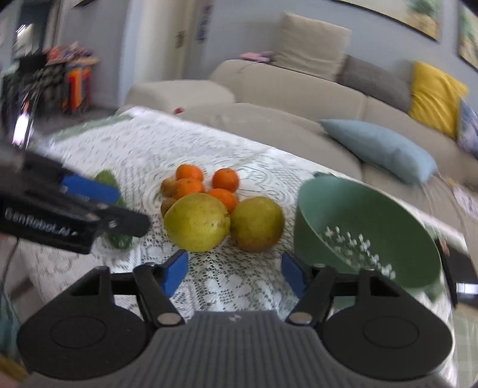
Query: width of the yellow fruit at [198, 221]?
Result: 0.067 m
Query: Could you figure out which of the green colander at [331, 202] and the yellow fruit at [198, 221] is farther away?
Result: the green colander
